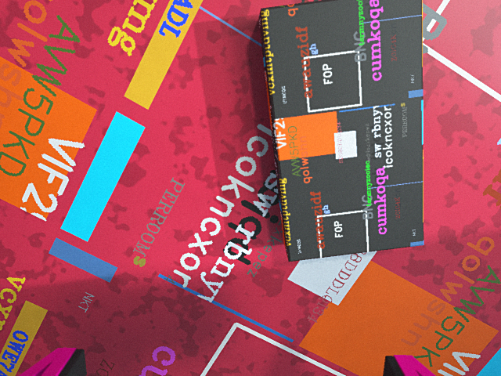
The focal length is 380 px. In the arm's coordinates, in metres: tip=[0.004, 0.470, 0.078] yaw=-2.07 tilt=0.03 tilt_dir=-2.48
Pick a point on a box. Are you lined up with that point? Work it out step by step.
Box: pixel (346, 124)
Where the gripper would land: (238, 245)
Error right in the image ≈ 0.038 m
Error up in the image ≈ 0.056 m
Image right, in the arm's axes = (cos(yaw), sin(yaw)) = (cos(-2.07), sin(-2.07)) = (-0.479, -0.878)
Image up, in the arm's axes = (-sin(yaw), cos(yaw)) = (0.878, -0.479)
Move = error right × image right + error up × image up = 0.038 × (-0.479, -0.878) + 0.056 × (0.878, -0.479) = (0.031, -0.060) m
Goal = tip + move = (0.004, 0.470) + (0.031, -0.060) = (0.035, 0.410) m
Length of the move = √(0.031² + (-0.060)²) = 0.068 m
Lined up (within 0.02 m)? 0.068 ≥ 0.02, so no
